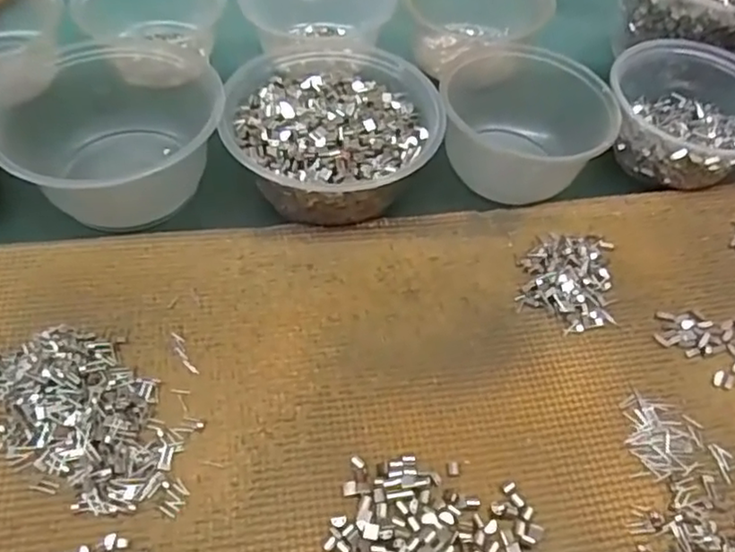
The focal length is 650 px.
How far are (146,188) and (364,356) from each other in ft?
0.54

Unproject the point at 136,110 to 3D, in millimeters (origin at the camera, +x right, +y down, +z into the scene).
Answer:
(-158, -113, 442)

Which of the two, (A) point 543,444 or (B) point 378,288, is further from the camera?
(B) point 378,288

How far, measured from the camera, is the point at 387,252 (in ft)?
1.30

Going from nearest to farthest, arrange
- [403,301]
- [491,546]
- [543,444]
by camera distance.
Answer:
[491,546], [543,444], [403,301]

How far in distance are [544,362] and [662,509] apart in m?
0.09

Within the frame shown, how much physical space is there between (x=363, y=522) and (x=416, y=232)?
0.18m

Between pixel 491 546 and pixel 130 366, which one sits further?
pixel 130 366

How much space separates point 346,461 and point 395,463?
0.079ft

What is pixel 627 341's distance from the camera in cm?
36.5

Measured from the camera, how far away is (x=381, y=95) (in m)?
0.41

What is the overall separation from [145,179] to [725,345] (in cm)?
34.5

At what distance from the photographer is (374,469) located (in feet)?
1.03

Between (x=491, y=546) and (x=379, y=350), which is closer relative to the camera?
(x=491, y=546)

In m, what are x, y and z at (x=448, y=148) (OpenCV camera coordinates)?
(0.054, -0.085, 0.431)

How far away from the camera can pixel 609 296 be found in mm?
379

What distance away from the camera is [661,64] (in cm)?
49.0

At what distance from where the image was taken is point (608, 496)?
1.024ft

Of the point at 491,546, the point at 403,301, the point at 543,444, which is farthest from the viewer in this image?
the point at 403,301

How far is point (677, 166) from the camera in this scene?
0.41m

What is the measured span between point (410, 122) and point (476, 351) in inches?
5.90

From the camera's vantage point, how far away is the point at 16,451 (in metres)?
0.31

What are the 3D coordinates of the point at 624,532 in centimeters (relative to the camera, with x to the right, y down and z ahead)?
(12.0, 12.0, 30.2)
